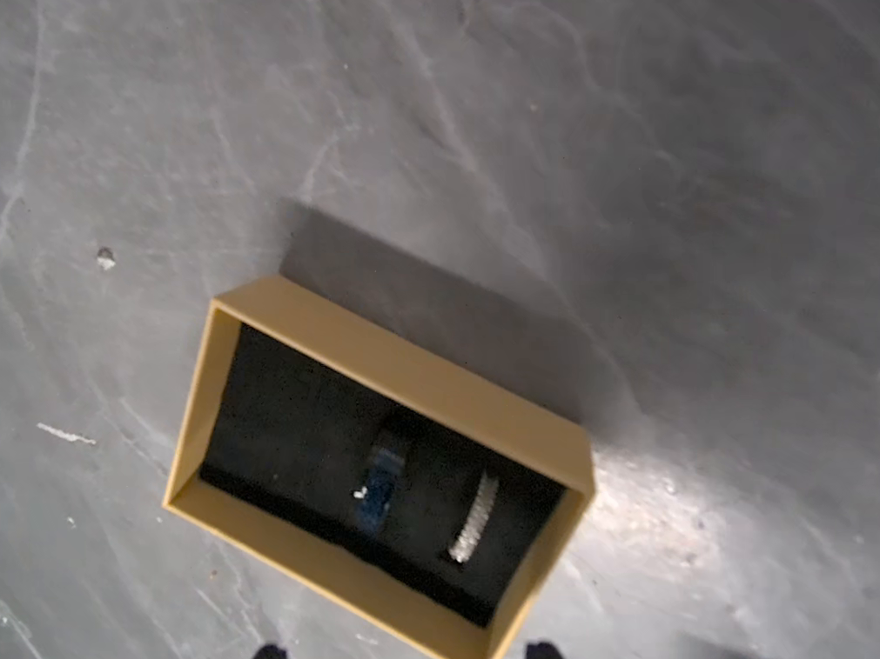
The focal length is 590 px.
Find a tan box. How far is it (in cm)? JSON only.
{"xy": [435, 388], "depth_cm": 11.7}
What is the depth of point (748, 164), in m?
0.104
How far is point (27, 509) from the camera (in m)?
0.178
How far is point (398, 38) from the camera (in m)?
0.113
